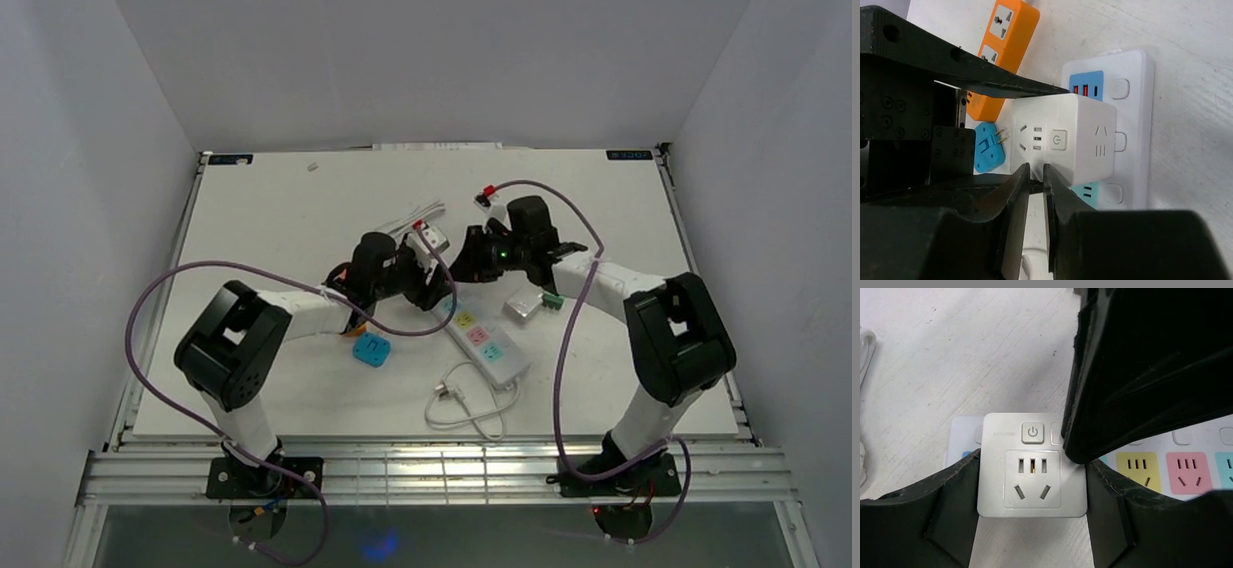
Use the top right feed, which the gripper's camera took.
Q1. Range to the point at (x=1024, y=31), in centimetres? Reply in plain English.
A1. The depth of the point at (x=1024, y=31) is 26.9 centimetres.

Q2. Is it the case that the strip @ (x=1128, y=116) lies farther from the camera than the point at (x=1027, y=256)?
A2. no

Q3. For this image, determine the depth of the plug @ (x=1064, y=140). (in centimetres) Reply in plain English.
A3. The plug @ (x=1064, y=140) lies at roughly 14.5 centimetres from the camera.

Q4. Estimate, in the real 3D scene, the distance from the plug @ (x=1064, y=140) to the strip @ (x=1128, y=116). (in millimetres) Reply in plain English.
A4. The estimated distance from the strip @ (x=1128, y=116) to the plug @ (x=1064, y=140) is 62 millimetres.

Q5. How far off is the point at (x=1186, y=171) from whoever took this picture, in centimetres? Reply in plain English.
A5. The point at (x=1186, y=171) is at a depth of 18.1 centimetres.

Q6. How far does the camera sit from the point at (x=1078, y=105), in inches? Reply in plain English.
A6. The point at (x=1078, y=105) has a depth from the camera of 5.5 inches.

